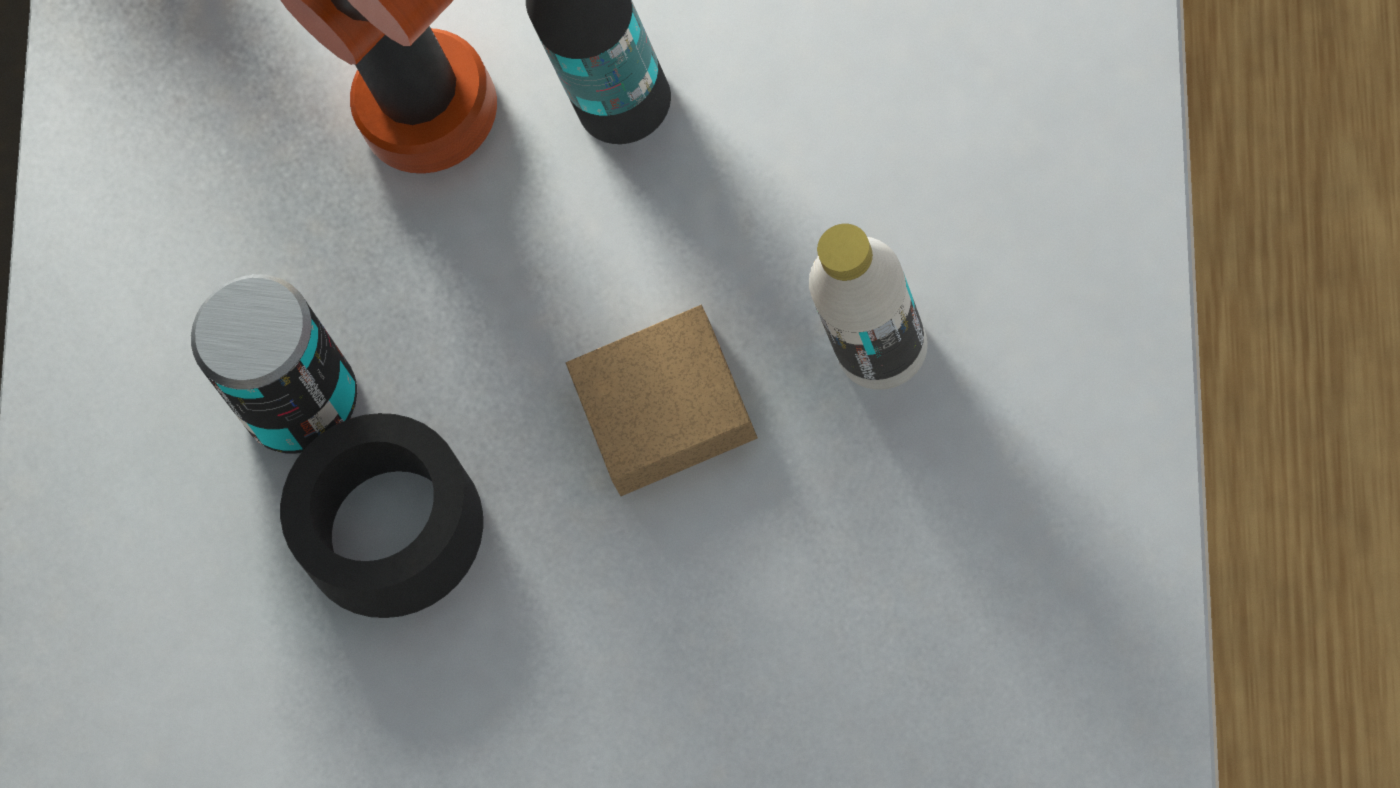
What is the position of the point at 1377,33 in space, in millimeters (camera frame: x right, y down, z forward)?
(563, -299, 3488)

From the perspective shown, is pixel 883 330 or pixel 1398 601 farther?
pixel 1398 601

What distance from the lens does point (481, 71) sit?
8.545 ft

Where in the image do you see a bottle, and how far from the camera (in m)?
[867,308], 2.408 m

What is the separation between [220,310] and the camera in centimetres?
248.6

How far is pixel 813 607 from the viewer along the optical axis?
2.458 metres

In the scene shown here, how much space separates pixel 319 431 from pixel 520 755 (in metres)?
0.241

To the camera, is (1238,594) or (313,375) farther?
(1238,594)

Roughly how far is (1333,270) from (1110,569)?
3.414 feet

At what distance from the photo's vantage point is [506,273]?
258.3 centimetres

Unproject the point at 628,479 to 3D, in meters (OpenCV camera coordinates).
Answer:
(-0.042, 0.051, 2.492)

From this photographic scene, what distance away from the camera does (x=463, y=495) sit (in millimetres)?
2477

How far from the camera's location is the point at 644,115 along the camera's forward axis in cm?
258.1

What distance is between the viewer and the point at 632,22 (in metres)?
2.506

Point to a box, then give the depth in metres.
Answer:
(661,400), 2.501 metres

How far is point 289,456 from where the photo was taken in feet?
8.410

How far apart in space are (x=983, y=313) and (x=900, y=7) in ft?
0.712

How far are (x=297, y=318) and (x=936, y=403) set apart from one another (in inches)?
15.01
